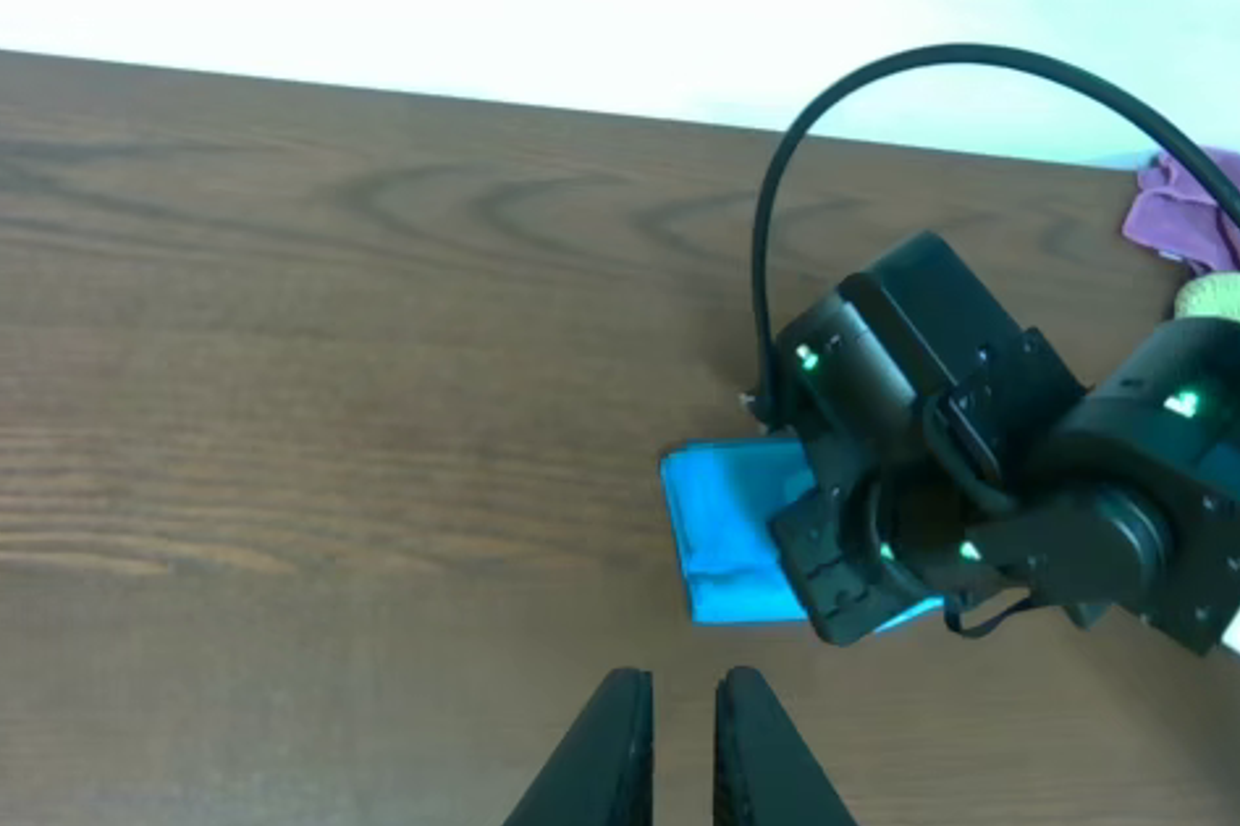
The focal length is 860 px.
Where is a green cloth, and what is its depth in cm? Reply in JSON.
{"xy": [1238, 297], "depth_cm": 66.1}
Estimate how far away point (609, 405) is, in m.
0.529
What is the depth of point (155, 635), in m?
0.415
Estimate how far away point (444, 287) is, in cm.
54.2
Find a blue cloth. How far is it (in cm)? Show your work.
Location: (737, 481)
Edges: (735, 442), (746, 623)
Size in pixels = √((746 − 735)² + (623 − 442)²) = 181 px
Real size ≈ 10.5 cm
Depth = focal length × real size / size in pixels = 860 × 10.5 / 181 = 49.9 cm
